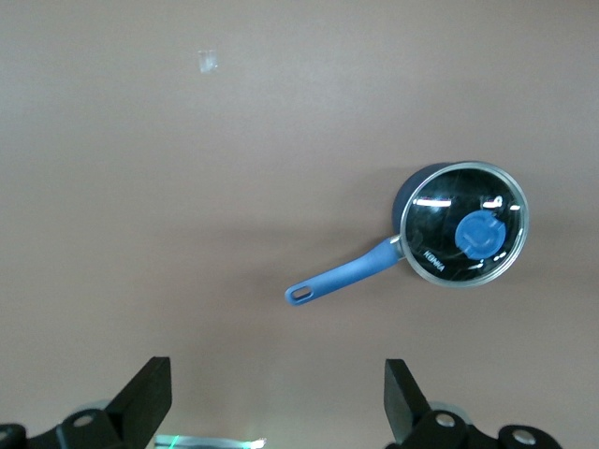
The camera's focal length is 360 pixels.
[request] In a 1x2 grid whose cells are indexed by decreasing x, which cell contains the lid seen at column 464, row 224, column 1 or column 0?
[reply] Column 0
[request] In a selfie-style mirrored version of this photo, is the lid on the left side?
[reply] Yes
